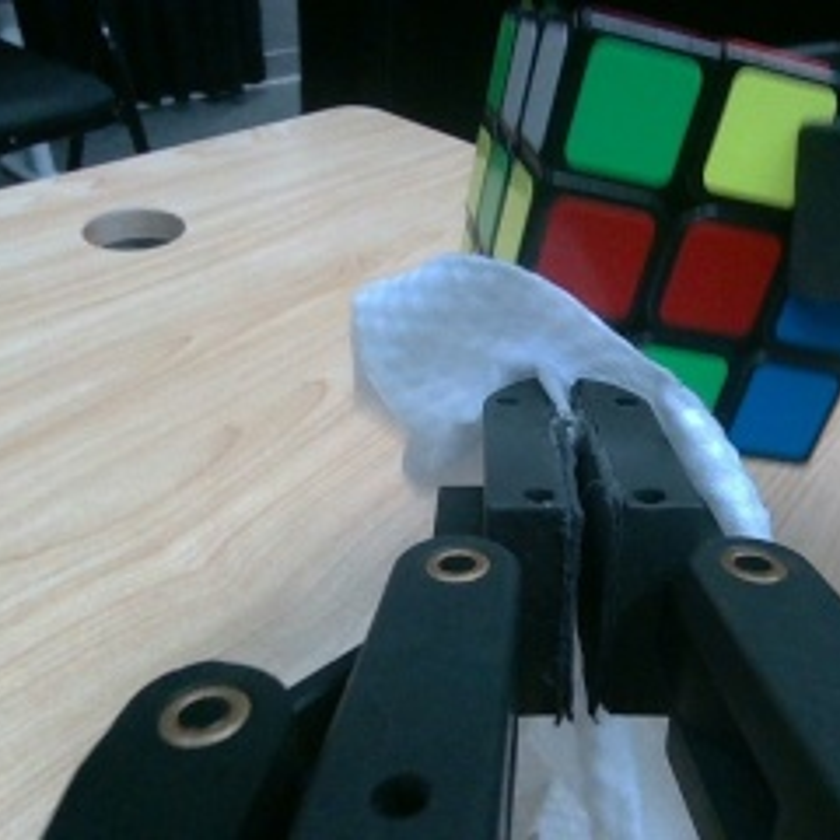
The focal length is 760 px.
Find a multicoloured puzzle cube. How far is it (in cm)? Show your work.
Position in the image: (635, 148)
Edge pixels: (647, 355), (717, 45)
Span in pixels = √((717 − 647)² + (355 − 45)²) = 318 px
Real span ≈ 3.9 cm
Depth = focal length × real span / span in pixels = 760 × 3.9 / 318 = 9.3 cm
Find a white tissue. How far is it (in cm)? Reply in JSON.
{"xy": [467, 327], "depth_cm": 9.4}
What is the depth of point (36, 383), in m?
0.292
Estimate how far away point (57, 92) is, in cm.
100.3
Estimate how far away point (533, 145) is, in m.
0.099
